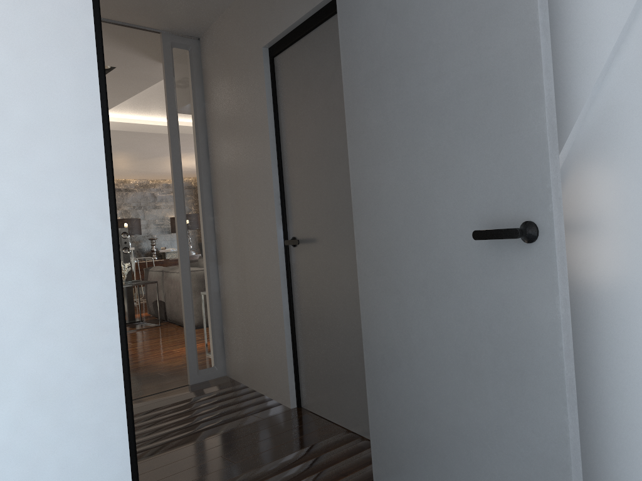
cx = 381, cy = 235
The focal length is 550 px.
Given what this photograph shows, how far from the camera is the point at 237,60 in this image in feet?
11.5

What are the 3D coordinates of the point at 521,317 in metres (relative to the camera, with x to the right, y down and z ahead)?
(0.38, 0.23, 1.51)

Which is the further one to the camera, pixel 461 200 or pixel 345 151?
pixel 345 151

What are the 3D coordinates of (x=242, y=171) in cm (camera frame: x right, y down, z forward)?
(-90, -41, 355)

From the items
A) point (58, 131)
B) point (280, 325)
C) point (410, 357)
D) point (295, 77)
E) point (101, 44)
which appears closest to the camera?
point (58, 131)

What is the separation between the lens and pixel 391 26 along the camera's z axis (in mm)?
1885

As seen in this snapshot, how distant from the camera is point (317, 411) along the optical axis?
9.98 ft

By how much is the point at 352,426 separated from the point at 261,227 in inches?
51.5

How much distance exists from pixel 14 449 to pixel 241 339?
2.49 meters

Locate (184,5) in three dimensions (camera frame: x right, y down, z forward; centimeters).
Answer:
(-124, -145, 348)

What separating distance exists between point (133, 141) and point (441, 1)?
7.18 meters

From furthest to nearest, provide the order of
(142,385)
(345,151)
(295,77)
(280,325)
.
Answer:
(142,385), (280,325), (295,77), (345,151)

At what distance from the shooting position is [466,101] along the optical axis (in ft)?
5.32

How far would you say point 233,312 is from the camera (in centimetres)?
387

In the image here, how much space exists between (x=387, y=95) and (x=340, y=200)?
33.8 inches

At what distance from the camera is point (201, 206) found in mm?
4035

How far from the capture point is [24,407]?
131 cm

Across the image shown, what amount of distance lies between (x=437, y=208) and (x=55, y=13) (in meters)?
1.17

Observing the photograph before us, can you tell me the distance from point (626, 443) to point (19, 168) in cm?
169

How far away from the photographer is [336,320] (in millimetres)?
2800

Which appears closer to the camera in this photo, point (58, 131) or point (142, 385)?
point (58, 131)

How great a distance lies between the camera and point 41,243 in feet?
4.44

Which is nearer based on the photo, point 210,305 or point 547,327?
point 547,327
